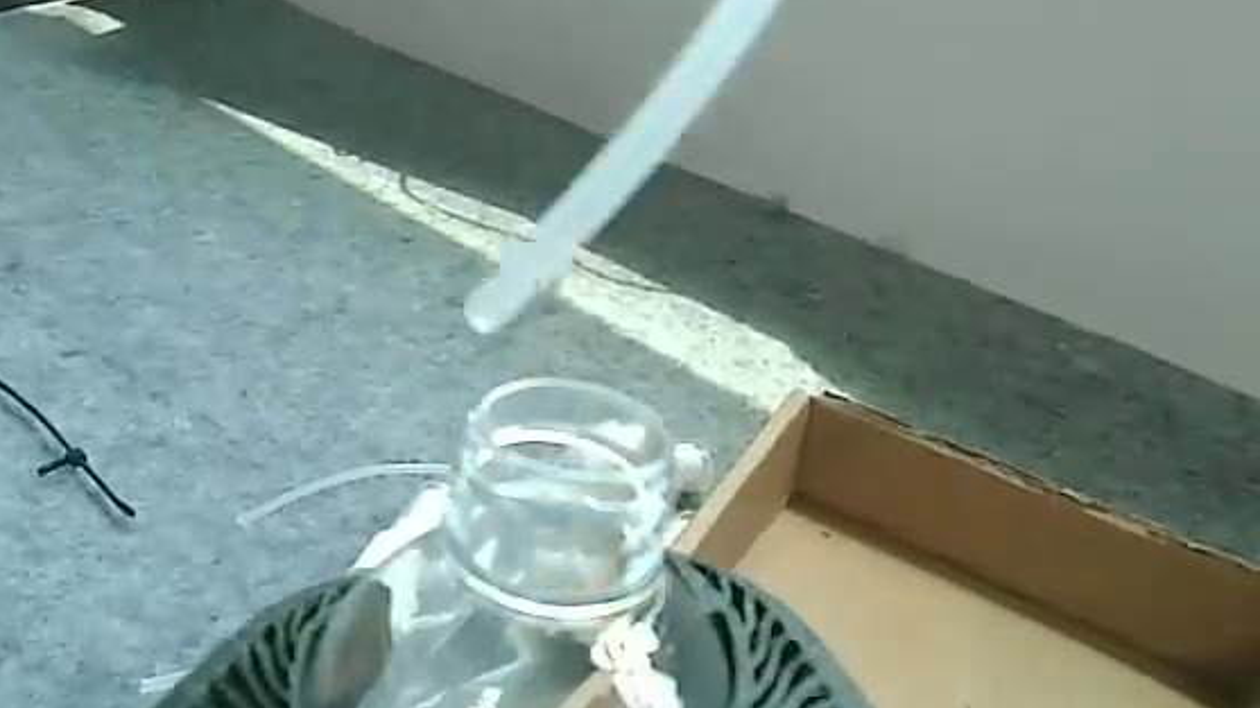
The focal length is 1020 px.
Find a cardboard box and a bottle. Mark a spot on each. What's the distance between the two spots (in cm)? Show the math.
Cardboard box: pixel (1057, 657), depth ≈ 29.3 cm
Bottle: pixel (514, 693), depth ≈ 9.9 cm
Difference in the image plane ≈ 15.4 cm
Depth difference = 29.3 − 9.9 = 19.4 cm
Distance = √(difference in the image plane² + depth difference²) = √(15.4² + 19.4²) = 24.8 cm
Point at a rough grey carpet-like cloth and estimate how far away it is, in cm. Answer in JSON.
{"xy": [231, 320], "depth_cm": 39.2}
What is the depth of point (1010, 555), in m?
0.306
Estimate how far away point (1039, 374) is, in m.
0.409
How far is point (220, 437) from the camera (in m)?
0.340
